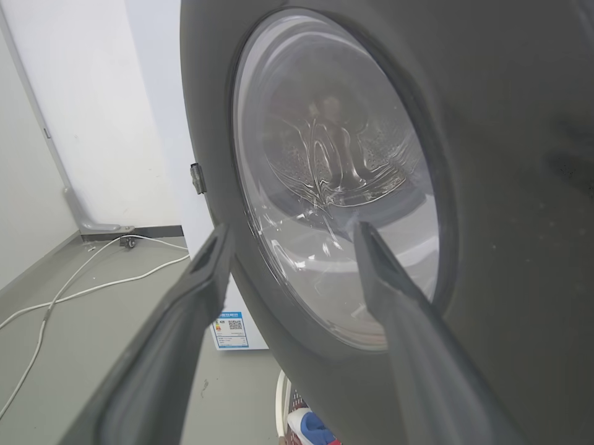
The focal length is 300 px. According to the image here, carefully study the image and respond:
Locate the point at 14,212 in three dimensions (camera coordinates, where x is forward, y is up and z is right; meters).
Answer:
(0.940, 0.032, -0.902)

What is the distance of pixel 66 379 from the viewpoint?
69.8 cm

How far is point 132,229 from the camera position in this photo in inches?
47.73

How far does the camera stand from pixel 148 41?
0.397 meters

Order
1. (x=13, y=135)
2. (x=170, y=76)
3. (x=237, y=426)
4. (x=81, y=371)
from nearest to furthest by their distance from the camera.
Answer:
(x=170, y=76) < (x=237, y=426) < (x=81, y=371) < (x=13, y=135)

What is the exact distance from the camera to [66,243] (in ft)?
3.735

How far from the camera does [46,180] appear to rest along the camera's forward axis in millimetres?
1059

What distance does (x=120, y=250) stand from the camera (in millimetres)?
1184

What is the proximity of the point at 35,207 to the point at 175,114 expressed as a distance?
36.27 inches

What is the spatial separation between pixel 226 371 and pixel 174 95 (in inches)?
22.58

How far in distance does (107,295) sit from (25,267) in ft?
1.004

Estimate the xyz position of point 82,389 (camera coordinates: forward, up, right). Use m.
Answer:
(0.663, -0.370, -0.474)

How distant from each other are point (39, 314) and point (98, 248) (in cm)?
35.9

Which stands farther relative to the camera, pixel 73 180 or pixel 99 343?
pixel 73 180

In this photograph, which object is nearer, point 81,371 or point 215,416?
point 215,416

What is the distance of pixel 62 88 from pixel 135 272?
664 mm

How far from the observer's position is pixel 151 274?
1028 mm

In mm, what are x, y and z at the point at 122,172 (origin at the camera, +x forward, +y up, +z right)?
(1114, 187, -648)

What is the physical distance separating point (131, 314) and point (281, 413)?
63.0 centimetres

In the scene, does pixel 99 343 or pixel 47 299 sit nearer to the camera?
pixel 99 343

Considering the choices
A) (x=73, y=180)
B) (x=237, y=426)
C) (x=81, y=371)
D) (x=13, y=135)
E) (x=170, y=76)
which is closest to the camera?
(x=170, y=76)

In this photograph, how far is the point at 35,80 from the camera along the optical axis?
96.6 centimetres

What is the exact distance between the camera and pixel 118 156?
1083 mm
